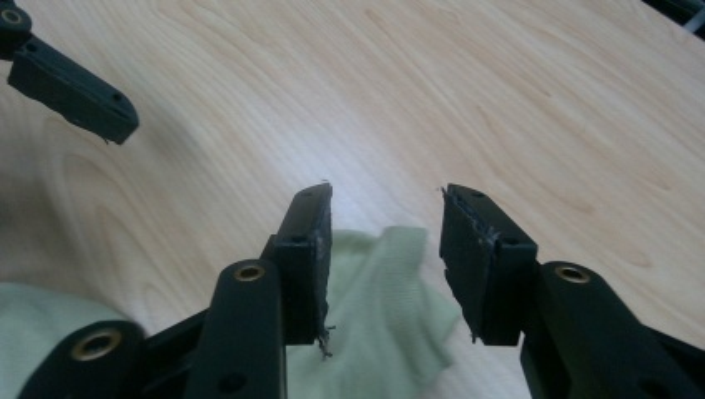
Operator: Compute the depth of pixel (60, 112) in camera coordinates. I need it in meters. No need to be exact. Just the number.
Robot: 0.14
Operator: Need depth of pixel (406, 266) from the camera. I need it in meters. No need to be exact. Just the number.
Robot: 0.19
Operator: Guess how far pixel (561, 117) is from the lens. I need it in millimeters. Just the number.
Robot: 258
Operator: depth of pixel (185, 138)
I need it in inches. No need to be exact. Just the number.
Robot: 8
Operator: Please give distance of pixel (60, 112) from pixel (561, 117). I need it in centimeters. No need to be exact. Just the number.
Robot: 29
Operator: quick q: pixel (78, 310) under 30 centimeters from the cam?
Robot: yes
